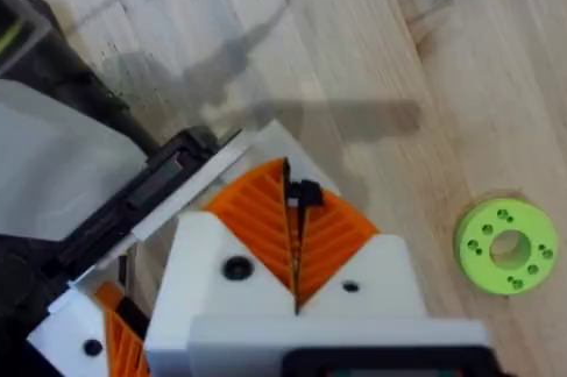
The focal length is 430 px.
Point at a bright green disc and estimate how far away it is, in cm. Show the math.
Position in the image: (507, 236)
Edge pixels: (455, 247), (557, 247)
Span in pixels = 557 − 455 = 102 px
Physical span ≈ 9.0 cm
Distance = focal length × physical span / span in pixels = 430 × 9.0 / 102 = 37.9 cm
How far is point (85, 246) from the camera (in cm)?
20.4
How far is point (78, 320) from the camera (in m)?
0.223
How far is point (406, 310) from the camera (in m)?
0.136
